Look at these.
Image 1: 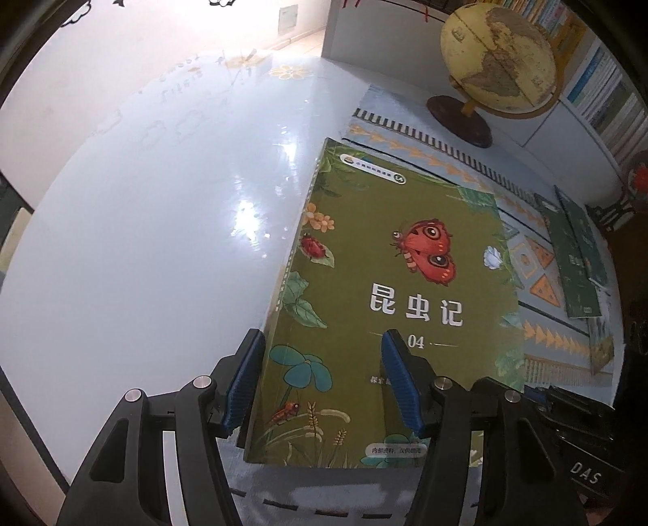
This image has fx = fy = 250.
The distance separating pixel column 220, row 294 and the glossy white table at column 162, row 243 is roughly 77 millimetres.
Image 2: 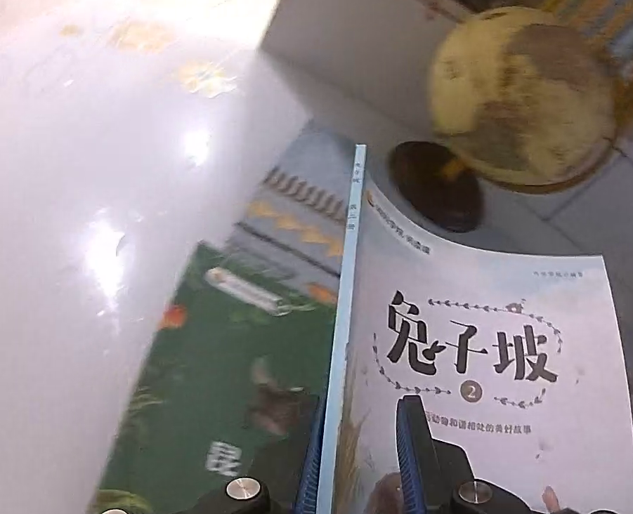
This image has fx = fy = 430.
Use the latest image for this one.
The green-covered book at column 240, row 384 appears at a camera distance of 233 millimetres.
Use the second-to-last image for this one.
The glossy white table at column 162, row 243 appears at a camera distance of 187 millimetres.
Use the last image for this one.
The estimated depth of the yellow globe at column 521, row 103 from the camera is 319 millimetres.
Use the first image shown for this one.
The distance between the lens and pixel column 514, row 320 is 138 millimetres.
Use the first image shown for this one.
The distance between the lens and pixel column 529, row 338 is 200 millimetres.
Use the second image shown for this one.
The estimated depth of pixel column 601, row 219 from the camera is 567 millimetres.
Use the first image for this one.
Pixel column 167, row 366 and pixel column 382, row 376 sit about 152 millimetres from each other.
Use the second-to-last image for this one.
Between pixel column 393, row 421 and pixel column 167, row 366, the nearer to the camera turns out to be pixel column 393, row 421.
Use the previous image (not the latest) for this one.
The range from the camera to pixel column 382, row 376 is 123 millimetres.
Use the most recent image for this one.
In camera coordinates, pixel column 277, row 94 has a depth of 501 millimetres.
